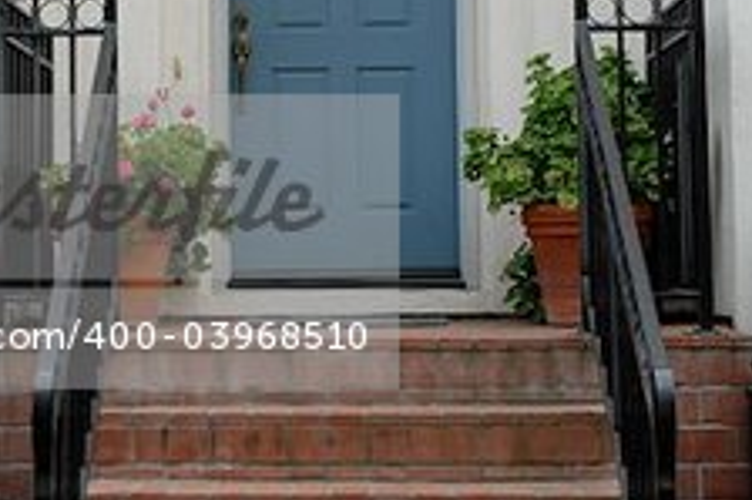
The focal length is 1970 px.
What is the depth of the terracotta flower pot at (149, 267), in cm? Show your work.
Endpoints: (148, 227), (137, 322)
Physical size ≈ 33.3 cm
Size in the image = √((148 - 137)² + (322 - 227)²) = 96 px
Depth = focal length × physical size / size in the image = 1970 × 33.3 / 96 = 683.3 cm
